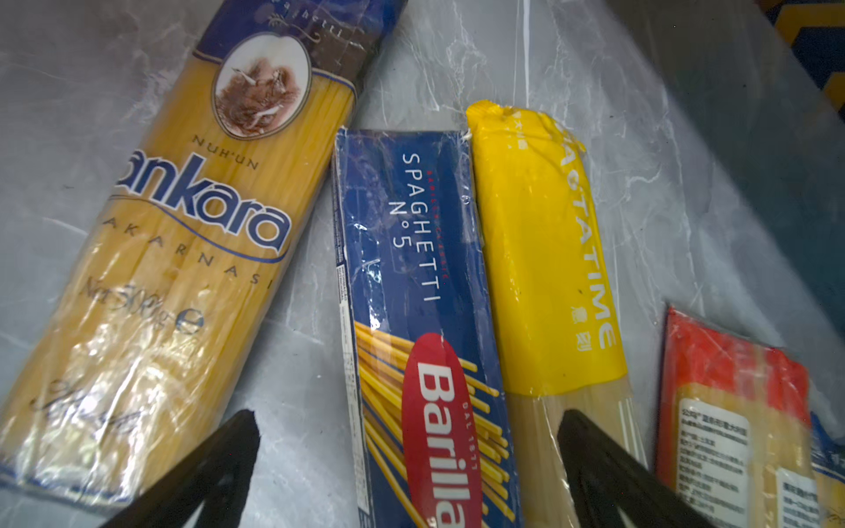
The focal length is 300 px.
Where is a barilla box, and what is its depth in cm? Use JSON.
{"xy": [432, 452], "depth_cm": 11.9}
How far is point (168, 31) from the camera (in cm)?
16.1
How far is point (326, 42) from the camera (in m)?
0.150
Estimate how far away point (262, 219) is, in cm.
13.0
